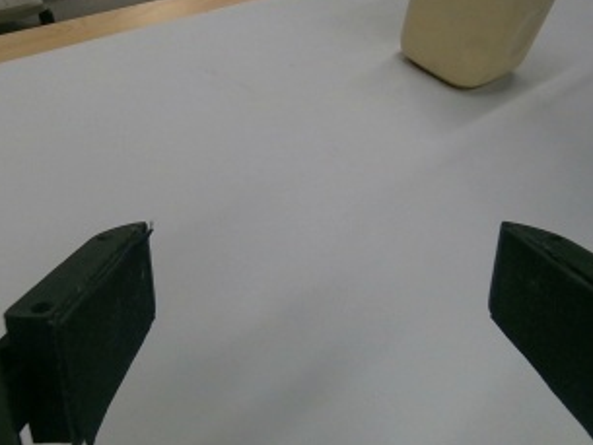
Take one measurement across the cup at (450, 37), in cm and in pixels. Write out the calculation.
Real span: about 9.6 cm
Edge pixels: (401, 37), (535, 37)
Span in the image = 535 - 401 = 134 px
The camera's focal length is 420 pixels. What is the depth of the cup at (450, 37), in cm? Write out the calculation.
Depth = focal length * real span / span in the image = 420 * 9.6 / 134 = 30.1 cm
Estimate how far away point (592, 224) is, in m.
0.237
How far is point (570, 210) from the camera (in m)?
0.244
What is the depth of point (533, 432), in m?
0.163
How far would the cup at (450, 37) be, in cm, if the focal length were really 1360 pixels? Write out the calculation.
Depth = focal length * real span / span in the image = 1360 * 9.6 / 134 = 97.4 cm
